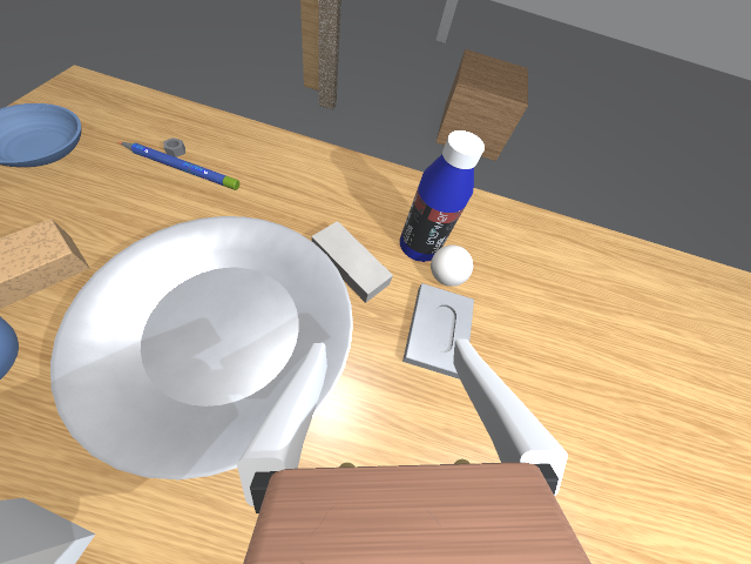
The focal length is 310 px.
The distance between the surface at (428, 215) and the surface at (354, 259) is 3 inches.
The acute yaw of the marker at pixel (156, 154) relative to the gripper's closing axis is 20 degrees.
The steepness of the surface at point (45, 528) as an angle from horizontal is 90 degrees.
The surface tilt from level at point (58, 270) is 90 degrees.
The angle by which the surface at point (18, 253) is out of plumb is 90 degrees.
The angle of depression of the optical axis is 59 degrees.
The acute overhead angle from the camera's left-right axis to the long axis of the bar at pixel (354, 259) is 47 degrees.
